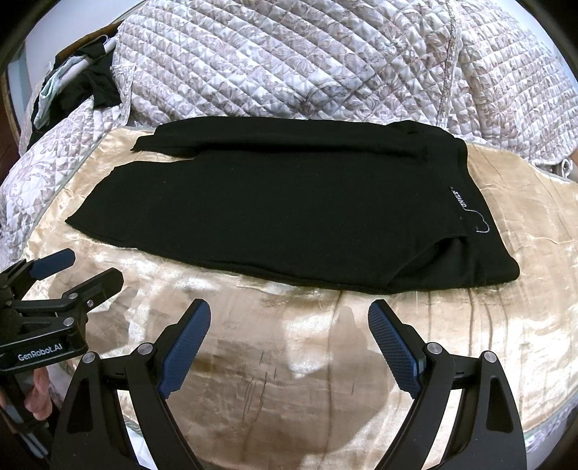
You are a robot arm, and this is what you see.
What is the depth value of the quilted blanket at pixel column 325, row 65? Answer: 31.5 cm
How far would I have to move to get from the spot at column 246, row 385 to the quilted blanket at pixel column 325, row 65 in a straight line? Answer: 47.4 cm
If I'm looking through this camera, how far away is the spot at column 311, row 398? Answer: 10.5 cm
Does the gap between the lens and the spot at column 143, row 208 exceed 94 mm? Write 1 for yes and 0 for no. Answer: 1
